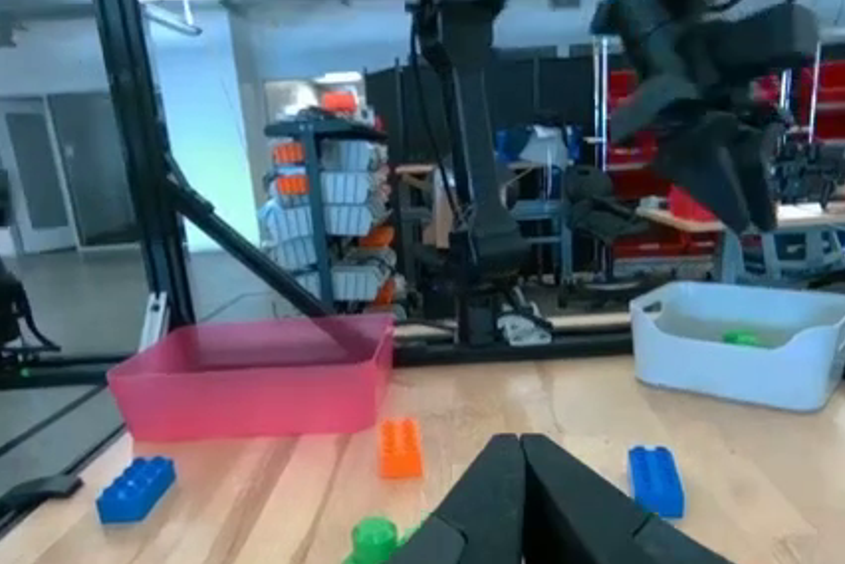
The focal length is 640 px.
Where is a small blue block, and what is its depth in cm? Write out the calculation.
Location: (127, 497)
Opposite edges: (105, 523), (170, 459)
Apparent size = √((170 - 105)² + (523 - 459)²) = 91 px
Physical size ≈ 6.4 cm
Depth = focal length × physical size / apparent size = 640 × 6.4 / 91 = 45.0 cm
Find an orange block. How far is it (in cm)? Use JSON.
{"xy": [401, 433], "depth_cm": 53.2}
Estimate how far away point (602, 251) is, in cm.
409.2
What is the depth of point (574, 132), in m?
4.07
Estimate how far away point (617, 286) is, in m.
3.94
